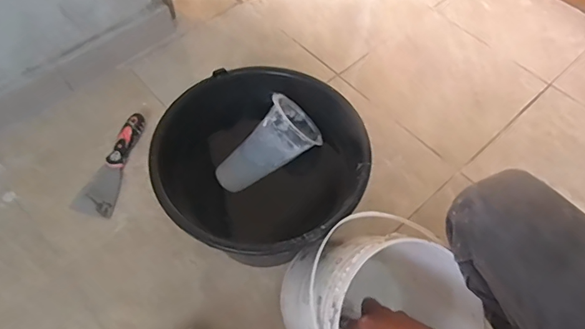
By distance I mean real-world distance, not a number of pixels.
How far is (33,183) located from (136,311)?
29.2 centimetres

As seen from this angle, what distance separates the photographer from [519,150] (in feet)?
2.613

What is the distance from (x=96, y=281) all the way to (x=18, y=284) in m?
0.112

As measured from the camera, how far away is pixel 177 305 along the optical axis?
655mm

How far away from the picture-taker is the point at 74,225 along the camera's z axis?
0.711 m

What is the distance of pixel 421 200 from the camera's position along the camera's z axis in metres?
0.757

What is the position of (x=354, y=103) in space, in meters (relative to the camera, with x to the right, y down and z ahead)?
(0.118, -0.116, 0.862)

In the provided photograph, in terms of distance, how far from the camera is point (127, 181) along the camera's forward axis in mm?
750

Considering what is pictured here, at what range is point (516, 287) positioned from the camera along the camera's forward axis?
1.374 ft

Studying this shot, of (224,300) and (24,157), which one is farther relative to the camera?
(24,157)

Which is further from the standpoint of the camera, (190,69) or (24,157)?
(190,69)

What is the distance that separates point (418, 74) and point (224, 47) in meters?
0.387

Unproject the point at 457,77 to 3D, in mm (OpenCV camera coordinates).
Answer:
(323, -170, 889)

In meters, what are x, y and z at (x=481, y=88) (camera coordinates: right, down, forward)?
(0.363, -0.145, 0.871)

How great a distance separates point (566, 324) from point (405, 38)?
2.203 ft

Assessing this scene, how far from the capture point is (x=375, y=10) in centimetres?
99.6

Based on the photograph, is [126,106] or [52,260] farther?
[126,106]

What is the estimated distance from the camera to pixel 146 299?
2.150 feet

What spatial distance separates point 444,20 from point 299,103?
0.483 meters

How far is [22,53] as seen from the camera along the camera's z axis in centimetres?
75.0

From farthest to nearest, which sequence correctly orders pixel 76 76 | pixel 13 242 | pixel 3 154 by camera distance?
pixel 76 76 → pixel 3 154 → pixel 13 242

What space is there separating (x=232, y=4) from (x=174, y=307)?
25.32 inches

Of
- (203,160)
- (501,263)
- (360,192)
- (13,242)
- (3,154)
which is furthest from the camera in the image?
(3,154)
